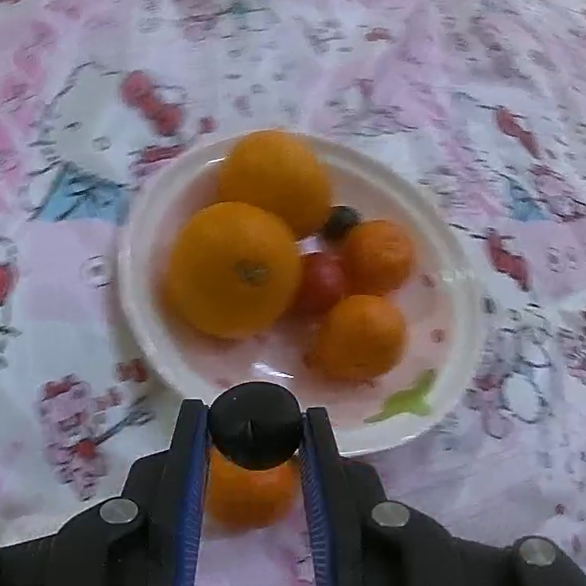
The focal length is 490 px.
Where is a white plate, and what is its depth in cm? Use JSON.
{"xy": [456, 359], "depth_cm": 24.3}
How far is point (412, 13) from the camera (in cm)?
42.4
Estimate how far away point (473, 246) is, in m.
0.296
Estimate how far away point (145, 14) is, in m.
0.340
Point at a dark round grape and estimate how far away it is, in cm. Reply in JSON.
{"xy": [254, 427], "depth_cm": 11.1}
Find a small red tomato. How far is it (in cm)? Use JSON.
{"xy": [321, 281], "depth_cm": 24.4}
